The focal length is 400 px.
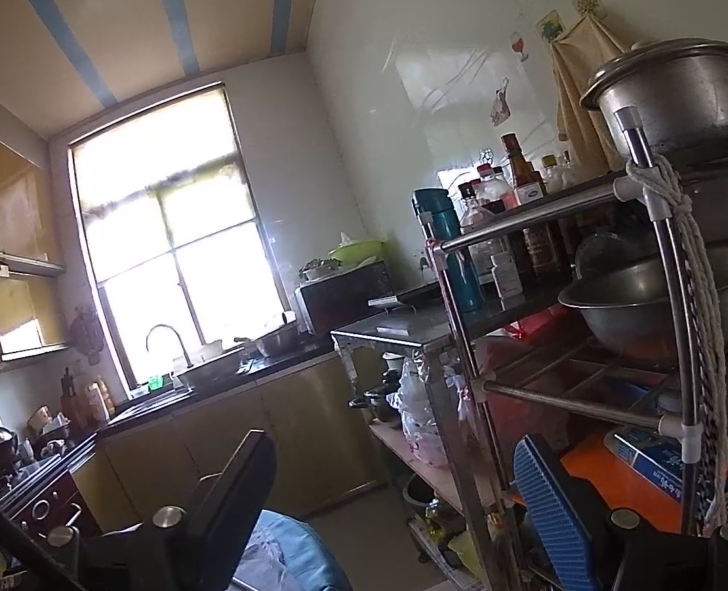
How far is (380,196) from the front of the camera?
2012 mm

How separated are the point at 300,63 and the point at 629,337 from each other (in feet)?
8.905

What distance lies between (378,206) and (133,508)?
1981mm

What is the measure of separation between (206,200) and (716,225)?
2.438 m

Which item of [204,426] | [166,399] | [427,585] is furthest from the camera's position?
[166,399]

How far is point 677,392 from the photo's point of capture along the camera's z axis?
41.2cm

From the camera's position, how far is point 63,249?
1999 millimetres

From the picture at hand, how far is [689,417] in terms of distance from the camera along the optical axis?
22.4 centimetres

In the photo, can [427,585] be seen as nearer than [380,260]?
Yes

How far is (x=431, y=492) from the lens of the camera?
114.8 centimetres

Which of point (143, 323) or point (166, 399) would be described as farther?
point (143, 323)

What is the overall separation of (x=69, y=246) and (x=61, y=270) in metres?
0.160

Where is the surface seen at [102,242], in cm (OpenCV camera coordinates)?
(-163.5, -36.4, 213.1)

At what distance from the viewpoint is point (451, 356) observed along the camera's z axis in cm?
56.2

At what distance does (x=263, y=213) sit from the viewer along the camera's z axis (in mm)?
2335

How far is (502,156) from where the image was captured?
38.98 inches

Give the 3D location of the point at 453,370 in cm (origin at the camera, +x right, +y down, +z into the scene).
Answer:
(14.1, 11.8, 61.9)
